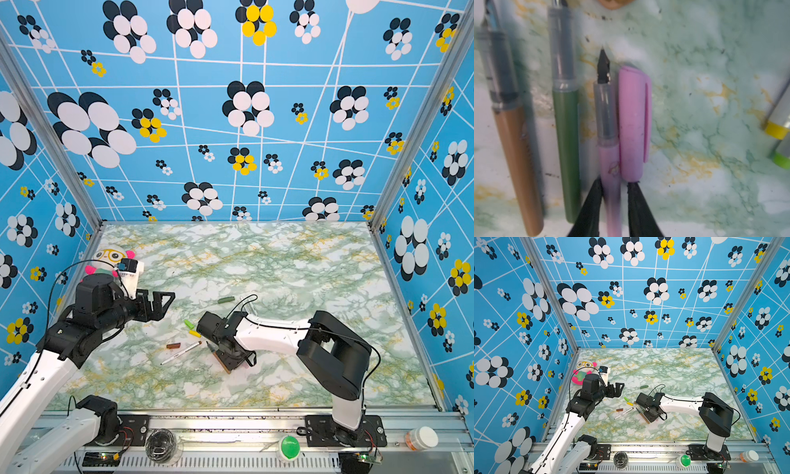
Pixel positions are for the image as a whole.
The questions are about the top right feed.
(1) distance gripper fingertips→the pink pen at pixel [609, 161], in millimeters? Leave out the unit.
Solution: 25
